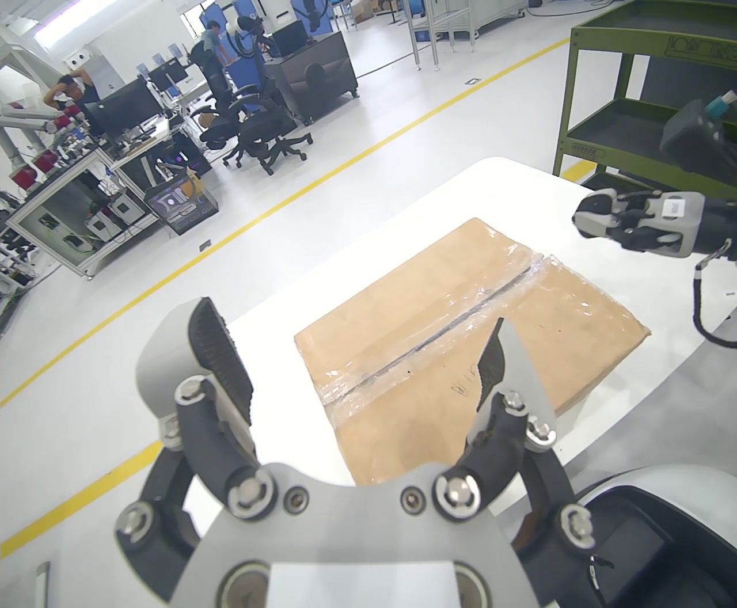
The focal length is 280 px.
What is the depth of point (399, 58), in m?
3.738
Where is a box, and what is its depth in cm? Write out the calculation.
Pixel: (390, 361)
Edges: (335, 433), (577, 275)
Span in pixels = sqrt((577 - 335)^2 + (433 - 275)^2) = 289 px
True span ≈ 31.5 cm
Depth = focal length * true span / span in pixels = 280 * 31.5 / 289 = 30.5 cm
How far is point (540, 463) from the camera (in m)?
0.076
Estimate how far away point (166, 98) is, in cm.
394.9
